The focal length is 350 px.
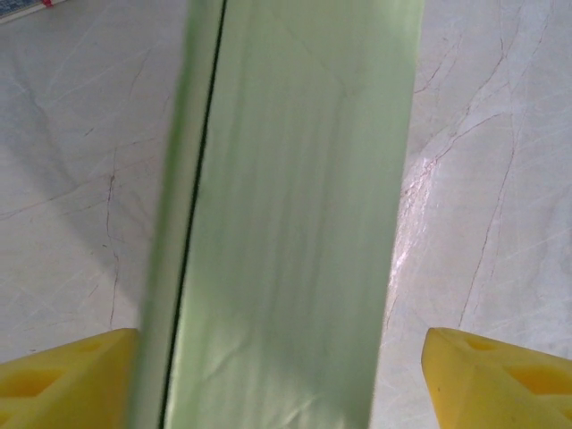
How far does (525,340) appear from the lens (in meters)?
0.185

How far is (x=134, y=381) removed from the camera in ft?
0.290

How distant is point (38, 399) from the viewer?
0.059 meters

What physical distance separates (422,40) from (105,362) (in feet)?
0.632

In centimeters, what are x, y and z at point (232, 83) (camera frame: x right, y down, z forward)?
(-0.9, -2.5, 6.5)

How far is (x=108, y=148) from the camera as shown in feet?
0.527

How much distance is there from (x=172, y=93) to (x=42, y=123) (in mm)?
59

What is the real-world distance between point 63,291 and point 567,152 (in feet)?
0.868

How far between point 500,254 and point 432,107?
0.278 feet

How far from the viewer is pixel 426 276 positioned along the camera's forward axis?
179 millimetres

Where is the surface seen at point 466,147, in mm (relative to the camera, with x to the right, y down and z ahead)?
(96, -36, 180)

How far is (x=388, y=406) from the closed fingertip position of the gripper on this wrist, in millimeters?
117

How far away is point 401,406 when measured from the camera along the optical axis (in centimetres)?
17.8

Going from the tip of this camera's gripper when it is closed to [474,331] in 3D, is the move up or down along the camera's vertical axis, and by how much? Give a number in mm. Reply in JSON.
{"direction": "down", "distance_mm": 25}

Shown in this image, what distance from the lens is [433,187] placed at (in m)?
0.179

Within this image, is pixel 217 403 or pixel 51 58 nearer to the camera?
pixel 217 403

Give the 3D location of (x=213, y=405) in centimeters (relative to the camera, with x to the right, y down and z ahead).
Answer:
(-1.2, 3.5, 6.4)

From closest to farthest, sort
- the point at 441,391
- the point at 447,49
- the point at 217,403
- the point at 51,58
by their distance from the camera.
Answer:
the point at 217,403 → the point at 441,391 → the point at 51,58 → the point at 447,49

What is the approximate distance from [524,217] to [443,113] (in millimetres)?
71

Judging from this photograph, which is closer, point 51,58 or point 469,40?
point 51,58

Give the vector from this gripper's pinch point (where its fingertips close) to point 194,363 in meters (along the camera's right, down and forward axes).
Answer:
(-0.016, -0.009, -0.030)

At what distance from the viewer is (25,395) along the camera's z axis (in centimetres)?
7.0

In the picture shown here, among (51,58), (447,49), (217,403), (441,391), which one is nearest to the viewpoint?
(217,403)

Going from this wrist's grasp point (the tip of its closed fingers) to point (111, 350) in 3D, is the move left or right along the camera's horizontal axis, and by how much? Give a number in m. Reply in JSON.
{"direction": "left", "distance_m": 0.039}

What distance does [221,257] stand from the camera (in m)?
0.065

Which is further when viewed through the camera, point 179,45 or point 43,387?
point 179,45

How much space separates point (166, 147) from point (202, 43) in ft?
0.171
